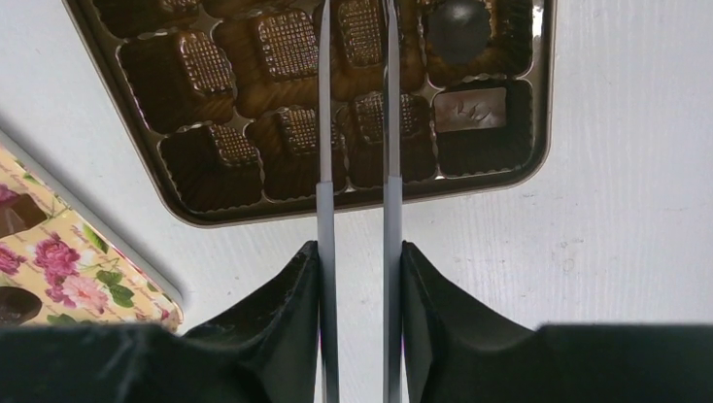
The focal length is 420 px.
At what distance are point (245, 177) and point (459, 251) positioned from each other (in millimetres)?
148

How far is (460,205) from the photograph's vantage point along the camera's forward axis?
0.859 feet

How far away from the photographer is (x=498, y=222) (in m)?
0.266

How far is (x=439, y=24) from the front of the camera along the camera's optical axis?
0.588 ft

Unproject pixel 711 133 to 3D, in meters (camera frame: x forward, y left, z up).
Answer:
(0.228, -0.199, 0.038)

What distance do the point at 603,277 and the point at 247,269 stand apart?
0.811ft

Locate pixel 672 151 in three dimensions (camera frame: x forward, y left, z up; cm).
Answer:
(23.5, -18.2, 2.9)

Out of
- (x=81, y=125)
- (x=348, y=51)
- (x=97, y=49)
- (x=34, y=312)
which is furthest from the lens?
(x=34, y=312)

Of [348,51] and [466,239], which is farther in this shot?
[466,239]

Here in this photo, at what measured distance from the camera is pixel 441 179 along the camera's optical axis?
198mm

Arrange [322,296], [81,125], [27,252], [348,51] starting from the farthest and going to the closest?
[27,252], [81,125], [348,51], [322,296]

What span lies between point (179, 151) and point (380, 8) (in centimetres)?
11.8

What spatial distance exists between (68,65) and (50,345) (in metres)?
0.255

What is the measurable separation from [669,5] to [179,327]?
1.230ft

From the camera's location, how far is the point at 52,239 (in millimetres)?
290

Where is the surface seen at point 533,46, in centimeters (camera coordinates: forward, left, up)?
(16.4, -7.1, 6.2)

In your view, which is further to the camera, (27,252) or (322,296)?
(27,252)

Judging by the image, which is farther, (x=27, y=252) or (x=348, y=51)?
(x=27, y=252)

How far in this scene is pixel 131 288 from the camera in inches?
12.22

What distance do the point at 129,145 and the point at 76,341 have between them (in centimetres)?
25.3

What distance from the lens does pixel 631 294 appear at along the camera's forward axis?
0.289 meters

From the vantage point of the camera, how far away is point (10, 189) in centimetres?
27.2

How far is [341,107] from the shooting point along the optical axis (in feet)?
0.670
